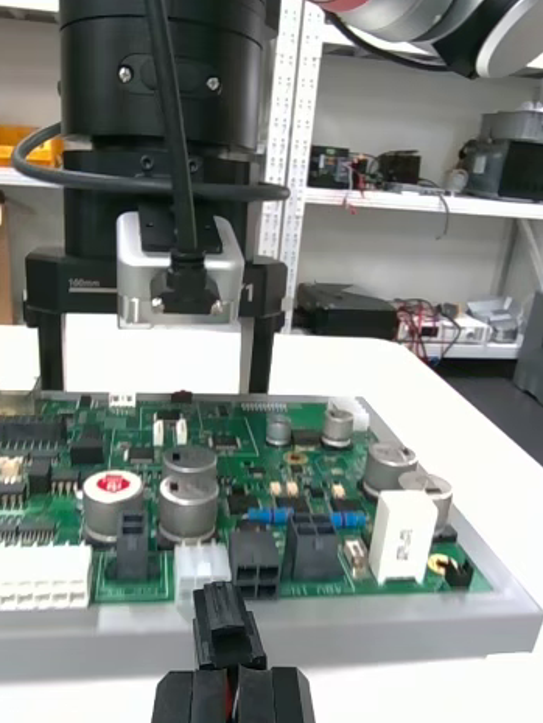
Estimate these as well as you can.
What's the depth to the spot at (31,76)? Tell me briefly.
In camera coordinates, the spot at (31,76) has a depth of 2.458 m.
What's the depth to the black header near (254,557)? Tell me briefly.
In camera coordinates, the black header near (254,557) has a depth of 0.161 m.
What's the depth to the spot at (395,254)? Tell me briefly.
In camera coordinates, the spot at (395,254) has a depth of 3.000 m.
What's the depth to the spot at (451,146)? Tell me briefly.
In camera coordinates, the spot at (451,146) has a depth of 3.021 m.
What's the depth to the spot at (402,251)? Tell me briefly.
In camera coordinates, the spot at (402,251) has a depth of 3.000 m.
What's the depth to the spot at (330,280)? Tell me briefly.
In camera coordinates, the spot at (330,280) has a depth of 2.989 m.
